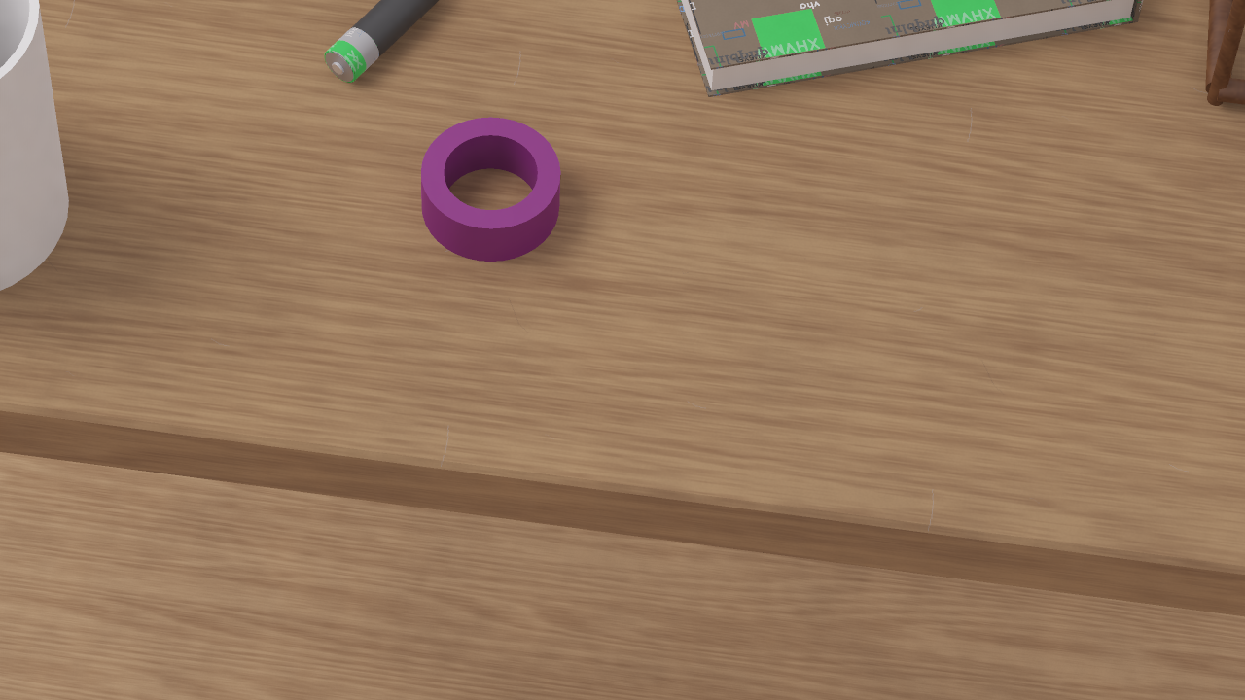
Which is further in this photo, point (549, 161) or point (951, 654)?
point (951, 654)

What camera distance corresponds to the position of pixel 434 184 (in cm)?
124.0

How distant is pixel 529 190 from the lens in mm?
1263

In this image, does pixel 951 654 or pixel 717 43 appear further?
pixel 951 654

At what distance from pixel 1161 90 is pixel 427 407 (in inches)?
11.54

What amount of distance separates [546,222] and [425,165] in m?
0.045

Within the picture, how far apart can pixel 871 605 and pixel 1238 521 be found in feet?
2.956

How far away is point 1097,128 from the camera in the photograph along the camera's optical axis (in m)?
1.287

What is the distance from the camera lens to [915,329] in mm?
1236

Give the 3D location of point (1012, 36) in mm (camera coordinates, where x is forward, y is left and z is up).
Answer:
(1307, -140, 112)

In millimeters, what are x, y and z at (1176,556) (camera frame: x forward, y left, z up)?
(1189, -181, -67)

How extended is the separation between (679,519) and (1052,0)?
0.243m

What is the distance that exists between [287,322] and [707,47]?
18.0cm

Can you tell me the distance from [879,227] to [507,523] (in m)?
0.880

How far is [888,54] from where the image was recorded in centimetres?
129.8

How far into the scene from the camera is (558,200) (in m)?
1.250

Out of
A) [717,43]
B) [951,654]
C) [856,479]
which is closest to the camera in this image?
[856,479]

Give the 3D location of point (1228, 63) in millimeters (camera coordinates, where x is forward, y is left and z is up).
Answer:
(1275, -212, 100)

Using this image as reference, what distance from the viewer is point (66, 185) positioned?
125.2 centimetres

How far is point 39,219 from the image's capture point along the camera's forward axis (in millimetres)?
1221

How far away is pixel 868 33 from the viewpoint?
50.66 inches

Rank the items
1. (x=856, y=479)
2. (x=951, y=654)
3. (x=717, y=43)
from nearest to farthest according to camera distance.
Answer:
1. (x=856, y=479)
2. (x=717, y=43)
3. (x=951, y=654)
